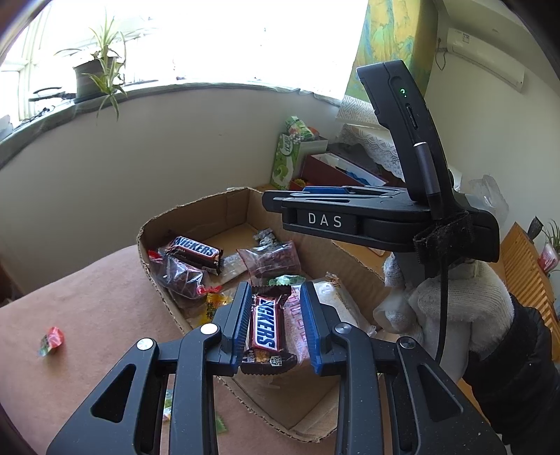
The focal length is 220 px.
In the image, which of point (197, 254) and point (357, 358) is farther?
point (197, 254)

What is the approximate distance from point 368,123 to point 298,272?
49.55 inches

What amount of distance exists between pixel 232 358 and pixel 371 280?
0.609 feet

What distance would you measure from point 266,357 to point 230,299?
0.091 m

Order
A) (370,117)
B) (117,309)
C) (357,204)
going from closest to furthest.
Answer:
1. (357,204)
2. (117,309)
3. (370,117)

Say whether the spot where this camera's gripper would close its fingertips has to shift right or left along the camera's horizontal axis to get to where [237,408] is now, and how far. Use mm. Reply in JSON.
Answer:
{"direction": "left", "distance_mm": 34}

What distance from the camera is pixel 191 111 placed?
0.538m

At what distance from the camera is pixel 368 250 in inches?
28.82

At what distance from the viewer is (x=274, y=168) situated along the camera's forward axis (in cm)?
91.7

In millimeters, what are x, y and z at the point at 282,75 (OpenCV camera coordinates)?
(56, -1280, 1417)

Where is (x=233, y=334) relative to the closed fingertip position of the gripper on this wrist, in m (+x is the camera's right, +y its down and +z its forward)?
(-0.017, 0.006, -0.053)

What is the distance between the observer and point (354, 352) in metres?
0.064

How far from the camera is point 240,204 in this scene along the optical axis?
11.94 inches

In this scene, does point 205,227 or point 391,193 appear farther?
point 205,227

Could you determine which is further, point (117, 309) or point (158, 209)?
point (158, 209)

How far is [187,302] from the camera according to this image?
208 mm

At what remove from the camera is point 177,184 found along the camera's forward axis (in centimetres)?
66.2

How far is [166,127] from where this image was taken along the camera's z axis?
517 mm

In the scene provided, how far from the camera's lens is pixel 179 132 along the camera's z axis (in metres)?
0.555

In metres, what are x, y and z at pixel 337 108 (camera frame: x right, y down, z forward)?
(0.310, -0.626, 0.926)

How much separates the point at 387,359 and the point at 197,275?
17.5 centimetres

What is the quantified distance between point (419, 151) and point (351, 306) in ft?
0.519

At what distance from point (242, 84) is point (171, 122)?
265mm

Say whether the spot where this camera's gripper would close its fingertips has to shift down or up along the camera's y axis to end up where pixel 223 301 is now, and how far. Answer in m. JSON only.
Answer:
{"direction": "down", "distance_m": 0.038}

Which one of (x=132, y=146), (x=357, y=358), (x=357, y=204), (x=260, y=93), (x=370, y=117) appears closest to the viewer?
(x=357, y=358)

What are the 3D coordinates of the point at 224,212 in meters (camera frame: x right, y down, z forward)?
(-0.072, -0.028, 0.292)

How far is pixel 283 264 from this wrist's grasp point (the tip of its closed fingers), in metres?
0.106
